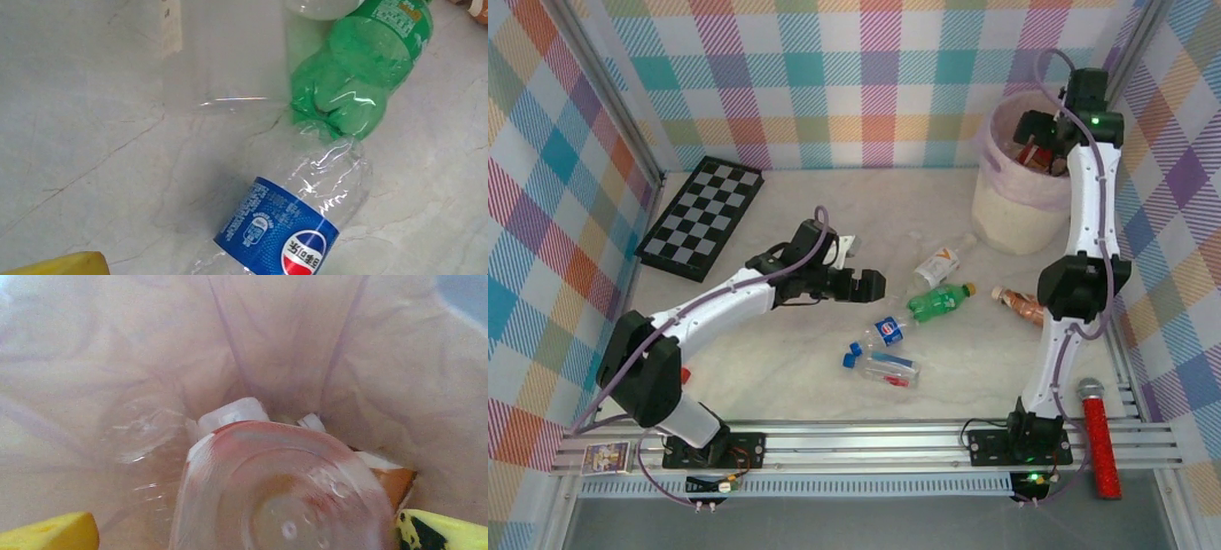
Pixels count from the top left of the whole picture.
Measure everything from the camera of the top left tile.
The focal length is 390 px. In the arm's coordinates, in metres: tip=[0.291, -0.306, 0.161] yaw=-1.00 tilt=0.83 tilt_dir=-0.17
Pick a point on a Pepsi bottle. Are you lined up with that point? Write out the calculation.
Pepsi bottle: at (278, 244)
Where the gripper would land if it went straight down: (146, 220)
Gap right in the image ~ 0.048 m
Gap up in the image ~ -0.009 m
Image right, in the arm's axes = (cos(yaw), sin(yaw)) = (cos(-1.00), sin(-1.00)) = (0.540, -0.841)
Image up, in the arm's axes = (-sin(yaw), cos(yaw)) = (0.841, 0.540)
Move = gap right * image right + gap up * image up = 0.048 * (0.540, -0.841) + (-0.009) * (0.841, 0.540) = (0.018, -0.045) m
Goal = tip + move = (0.291, -0.306) + (0.018, -0.045) = (0.309, -0.351) m
Distance to move = sqrt(0.018**2 + (-0.045)**2) = 0.048 m
Lined up (within 0.02 m)? 0.048 >= 0.02, so no
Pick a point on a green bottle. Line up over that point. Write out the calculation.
Green bottle: at (362, 70)
Where the gripper would land if it went straight down: (146, 220)
Gap right in the image ~ 0.104 m
Gap up in the image ~ 0.084 m
Image right, in the arm's axes = (cos(yaw), sin(yaw)) = (cos(-1.00), sin(-1.00)) = (0.540, -0.841)
Image up, in the arm's axes = (-sin(yaw), cos(yaw)) = (0.841, 0.540)
Move = gap right * image right + gap up * image up = 0.104 * (0.540, -0.841) + 0.084 * (0.841, 0.540) = (0.127, -0.042) m
Goal = tip + move = (0.291, -0.306) + (0.127, -0.042) = (0.418, -0.348) m
Distance to move = sqrt(0.127**2 + (-0.042)**2) = 0.134 m
Lined up to begin with (within 0.02 m)? 0.134 >= 0.02, so no
